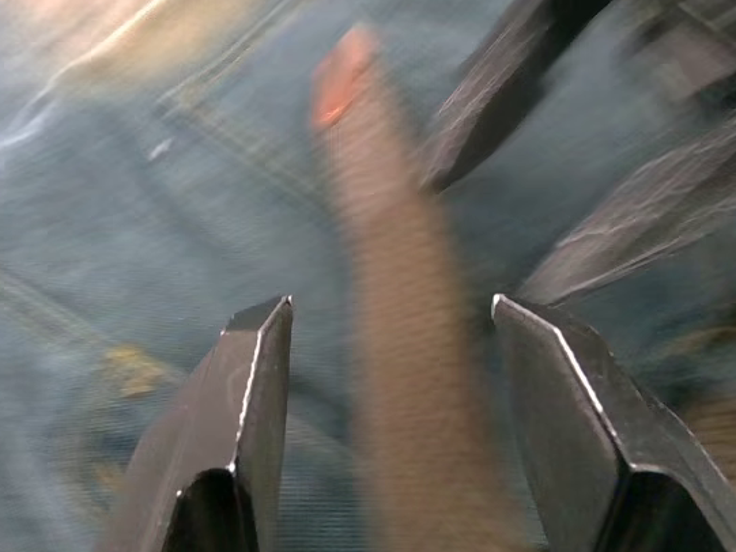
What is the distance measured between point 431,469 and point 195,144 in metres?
0.15

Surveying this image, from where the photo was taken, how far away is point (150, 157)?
20.1 cm

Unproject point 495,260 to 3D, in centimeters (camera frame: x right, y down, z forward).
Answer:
(3.8, -0.5, 16.2)

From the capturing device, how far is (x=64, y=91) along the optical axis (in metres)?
0.22

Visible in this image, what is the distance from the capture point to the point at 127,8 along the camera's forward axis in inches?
9.75

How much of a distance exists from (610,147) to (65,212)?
189 mm

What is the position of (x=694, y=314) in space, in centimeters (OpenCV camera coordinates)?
(8.4, 1.0, 13.8)

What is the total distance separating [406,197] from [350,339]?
4.5 centimetres

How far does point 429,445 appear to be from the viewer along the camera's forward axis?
0.354 ft

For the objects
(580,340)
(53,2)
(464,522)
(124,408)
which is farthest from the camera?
(53,2)

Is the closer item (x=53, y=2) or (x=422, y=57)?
(x=422, y=57)

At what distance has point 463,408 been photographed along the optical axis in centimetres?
11.1

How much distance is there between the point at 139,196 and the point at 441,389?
0.14m

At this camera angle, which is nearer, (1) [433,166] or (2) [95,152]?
(1) [433,166]

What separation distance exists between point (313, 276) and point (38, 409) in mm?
92

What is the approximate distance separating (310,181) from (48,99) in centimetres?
12.2

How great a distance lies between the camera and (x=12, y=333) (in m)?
0.17

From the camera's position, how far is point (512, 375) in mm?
93

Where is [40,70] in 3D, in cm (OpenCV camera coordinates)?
(-14.7, -9.3, 23.4)

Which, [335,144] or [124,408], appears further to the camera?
[335,144]

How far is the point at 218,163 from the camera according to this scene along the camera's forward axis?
19.7cm

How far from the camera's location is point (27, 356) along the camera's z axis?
0.16 meters

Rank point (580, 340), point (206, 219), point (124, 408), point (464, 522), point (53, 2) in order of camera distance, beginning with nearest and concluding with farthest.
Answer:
point (580, 340) → point (464, 522) → point (124, 408) → point (206, 219) → point (53, 2)
